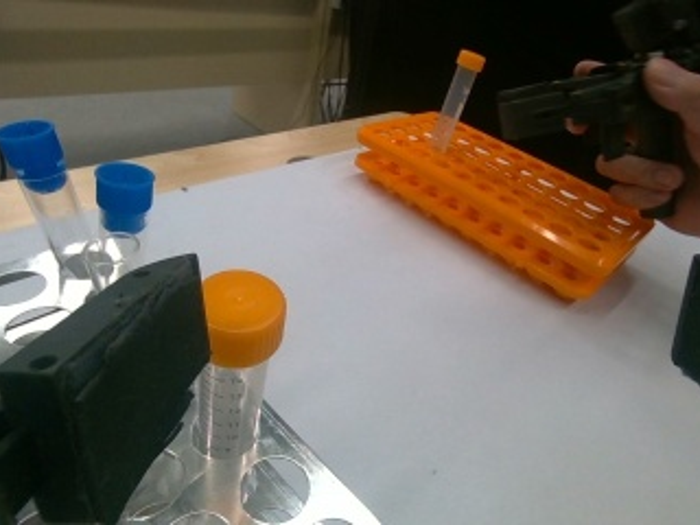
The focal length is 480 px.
- Which direction, right or left, must x grow across the image so that the wide orange screw cap @ (243, 298) gets a smaller x than the blue cap @ (123, 178)?
- left
- Which direction, right or left, in the image should the blue cap @ (123, 178) be carried to place it onto the wide orange screw cap @ (243, 298)?
- right
